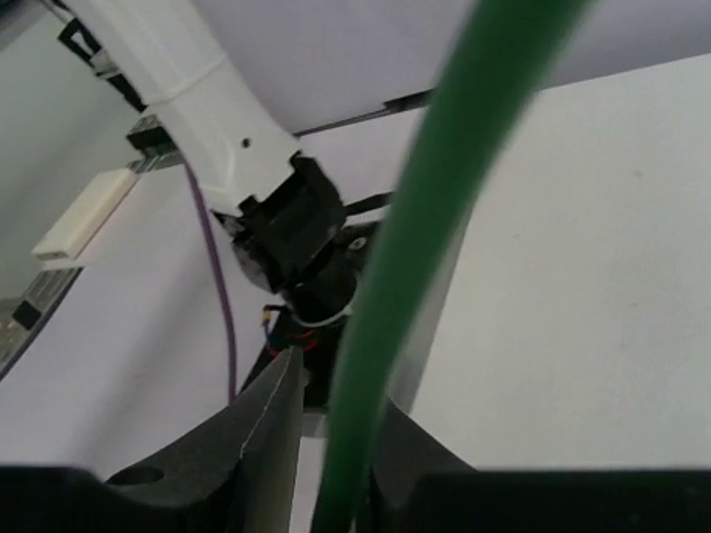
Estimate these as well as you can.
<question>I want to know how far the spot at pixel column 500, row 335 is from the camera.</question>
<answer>43.3 centimetres.</answer>
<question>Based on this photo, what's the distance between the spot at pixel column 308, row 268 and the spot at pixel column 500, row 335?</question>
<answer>15.1 centimetres.</answer>
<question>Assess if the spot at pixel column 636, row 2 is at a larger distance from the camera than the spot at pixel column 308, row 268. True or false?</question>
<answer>True.</answer>
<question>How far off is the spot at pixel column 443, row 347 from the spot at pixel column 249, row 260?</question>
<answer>15.5 centimetres.</answer>
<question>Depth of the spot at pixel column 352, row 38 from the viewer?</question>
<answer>69.4 centimetres.</answer>
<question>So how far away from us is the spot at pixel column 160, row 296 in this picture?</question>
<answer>68.6 centimetres.</answer>
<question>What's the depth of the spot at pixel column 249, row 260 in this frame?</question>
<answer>43.8 centimetres.</answer>
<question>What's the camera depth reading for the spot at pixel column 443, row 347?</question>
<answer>44.9 centimetres.</answer>
